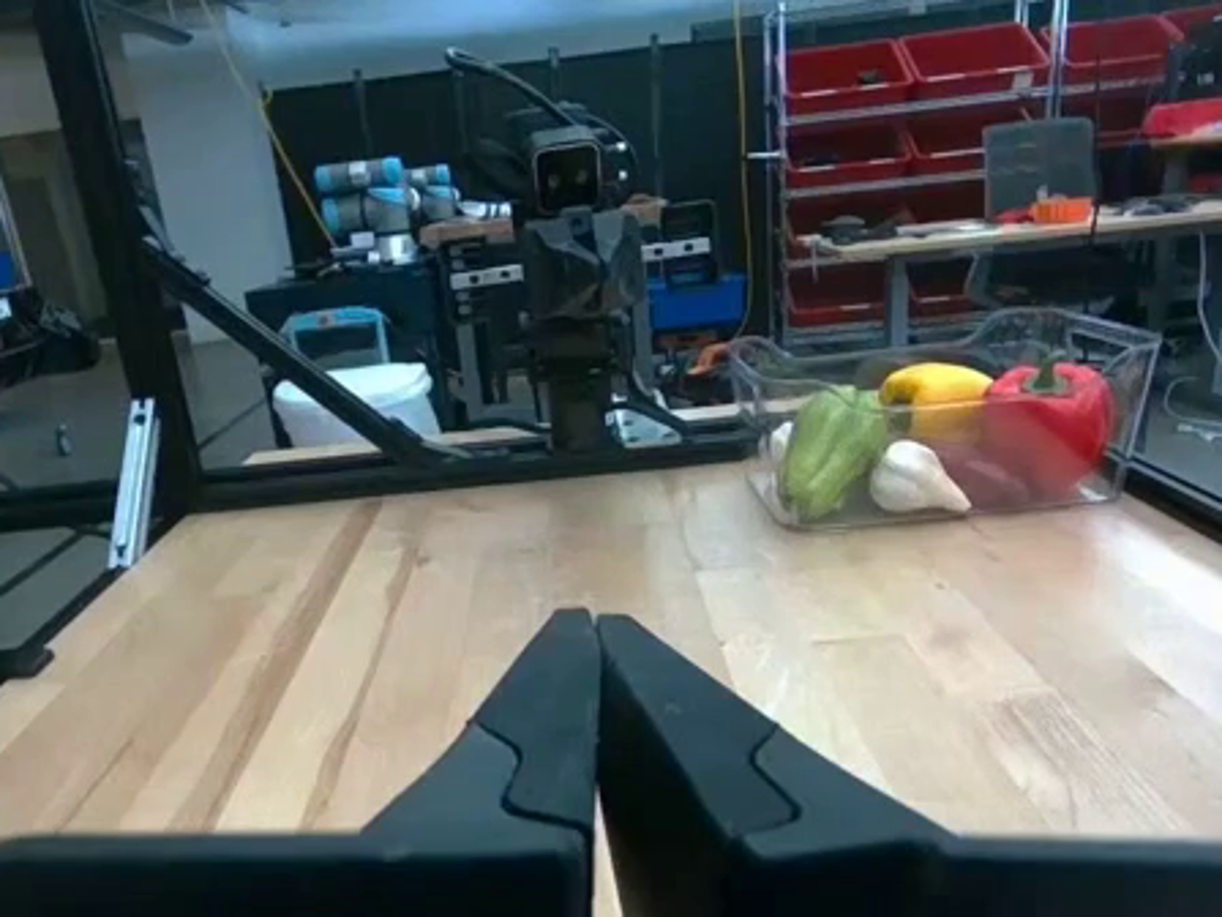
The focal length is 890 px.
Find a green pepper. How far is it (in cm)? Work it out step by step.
Location: (836, 446)
Opposite edges: (817, 517), (852, 388)
Size in pixels = √((852 - 817)² + (517 - 388)²) = 134 px
Physical size ≈ 9.2 cm
Distance = focal length × physical size / size in pixels = 890 × 9.2 / 134 = 61.1 cm
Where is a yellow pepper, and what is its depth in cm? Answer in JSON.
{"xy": [928, 386], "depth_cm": 64.7}
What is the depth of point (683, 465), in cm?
76.0
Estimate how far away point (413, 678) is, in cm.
47.6
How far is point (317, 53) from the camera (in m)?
4.039
